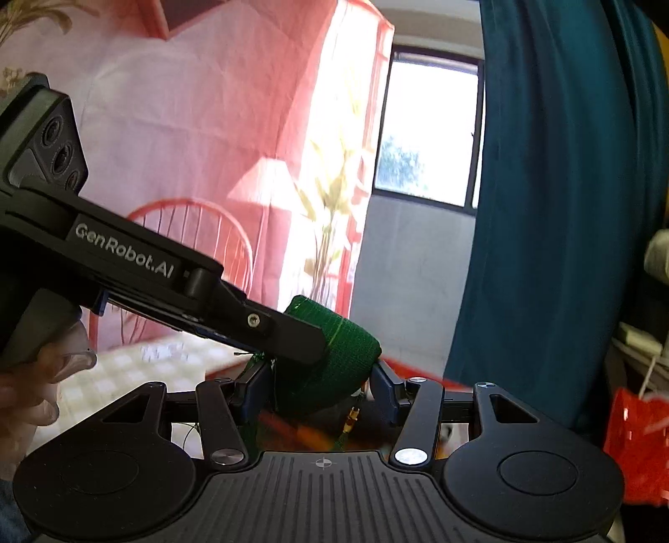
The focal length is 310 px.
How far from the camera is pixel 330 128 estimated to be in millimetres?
857

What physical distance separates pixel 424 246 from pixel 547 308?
1.685 m

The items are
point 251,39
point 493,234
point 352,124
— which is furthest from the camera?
point 352,124

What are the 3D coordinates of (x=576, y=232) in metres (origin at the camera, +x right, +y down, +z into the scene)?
(0.383, -0.089, 0.346)

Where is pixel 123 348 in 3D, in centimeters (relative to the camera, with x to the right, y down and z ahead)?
(-40.4, 11.5, 53.8)

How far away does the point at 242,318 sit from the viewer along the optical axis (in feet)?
0.388

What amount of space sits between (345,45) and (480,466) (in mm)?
1117

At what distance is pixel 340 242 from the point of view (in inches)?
42.10

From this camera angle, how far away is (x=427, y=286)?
2.038m

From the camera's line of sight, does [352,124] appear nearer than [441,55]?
Yes

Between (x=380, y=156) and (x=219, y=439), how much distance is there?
7.618ft

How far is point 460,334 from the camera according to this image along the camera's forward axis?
0.519m

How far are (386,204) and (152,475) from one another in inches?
85.41

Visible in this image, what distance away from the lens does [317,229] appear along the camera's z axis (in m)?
0.955

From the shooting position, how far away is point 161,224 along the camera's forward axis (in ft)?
1.842

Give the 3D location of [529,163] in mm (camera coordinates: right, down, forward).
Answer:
(336, -209, 390)

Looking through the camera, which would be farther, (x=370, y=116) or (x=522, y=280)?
(x=370, y=116)

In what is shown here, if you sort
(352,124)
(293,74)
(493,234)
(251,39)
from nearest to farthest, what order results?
(493,234) → (251,39) → (293,74) → (352,124)

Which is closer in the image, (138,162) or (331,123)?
(138,162)

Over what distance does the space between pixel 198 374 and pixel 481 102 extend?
2401 mm

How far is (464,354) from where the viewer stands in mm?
516

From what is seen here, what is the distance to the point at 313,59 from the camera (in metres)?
0.708

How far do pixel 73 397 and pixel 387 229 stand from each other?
201.7 cm
